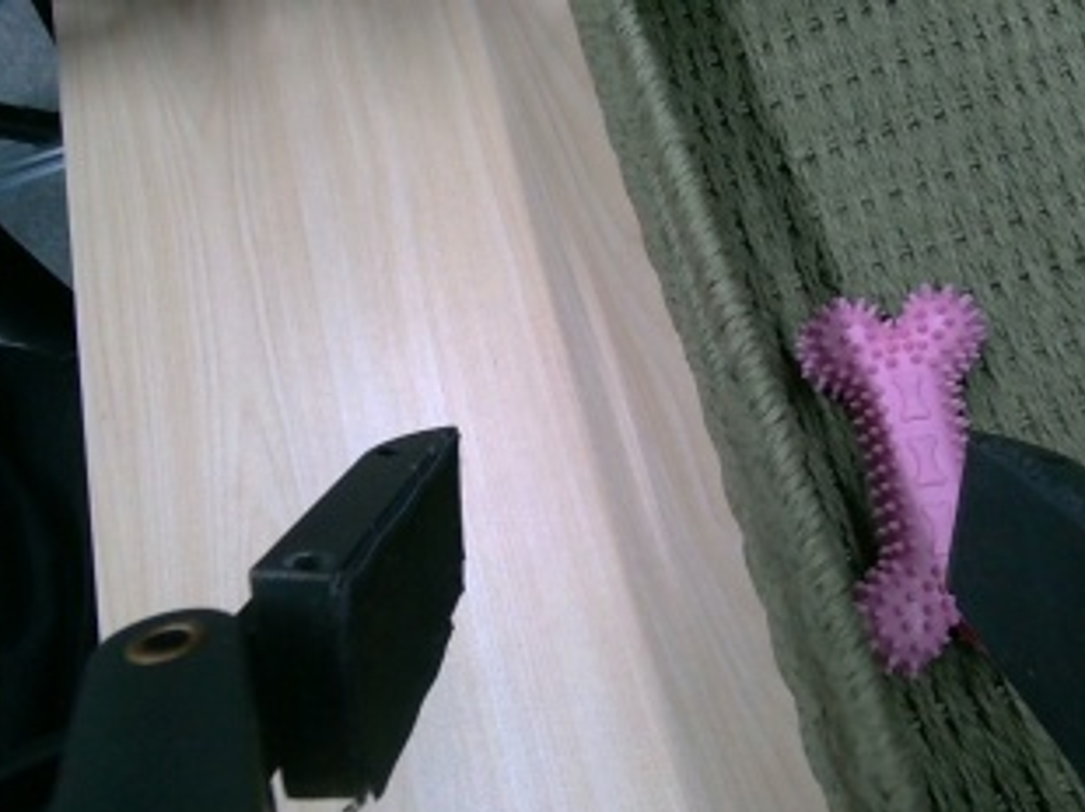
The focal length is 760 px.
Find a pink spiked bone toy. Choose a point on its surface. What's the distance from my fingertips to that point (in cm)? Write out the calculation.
Where the fingertips would meet: pixel (692, 464), depth ≈ 11.2 cm
Pink spiked bone toy: pixel (887, 365), depth ≈ 23.5 cm
Forward = object depth − fingertip depth = 23.5 − 11.2 = 12.3 cm
Right of the fingertips ≈ 7.0 cm
Down from the fingertips ≈ -2.3 cm
Straight-line distance = √(forward² + right² + down²) = √(12.3² + 7.0² + (-2.3)²) = 14.3 cm
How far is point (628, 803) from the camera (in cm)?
23.8
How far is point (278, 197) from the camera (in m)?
0.325
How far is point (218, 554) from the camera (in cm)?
28.2
